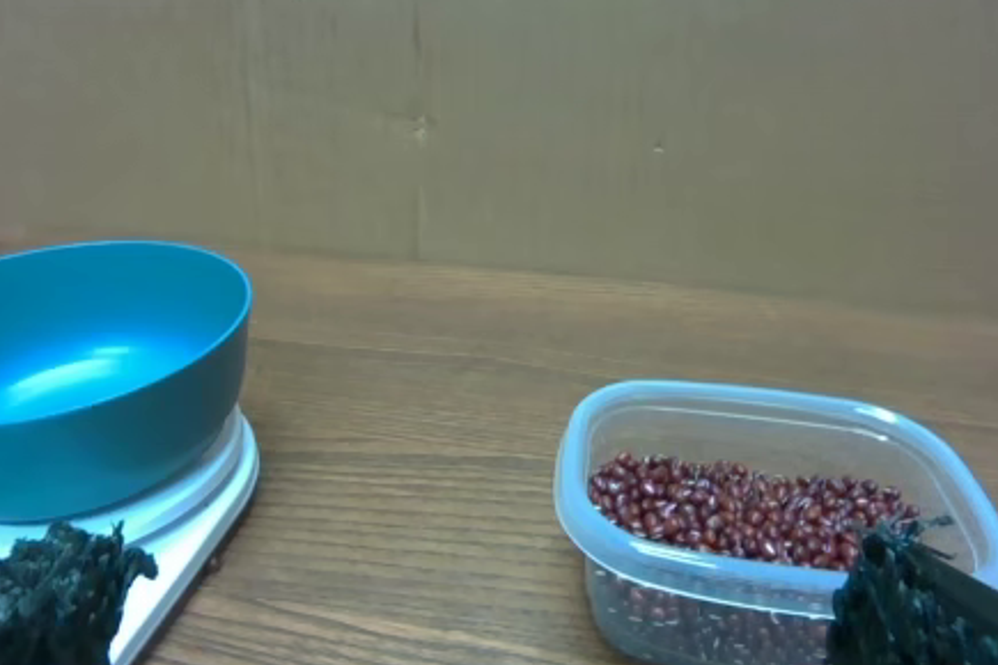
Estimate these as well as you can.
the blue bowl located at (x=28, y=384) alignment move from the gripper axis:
24 centimetres left / 12 centimetres down
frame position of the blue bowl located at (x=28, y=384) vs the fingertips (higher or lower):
higher
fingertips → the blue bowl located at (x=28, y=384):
37 centimetres
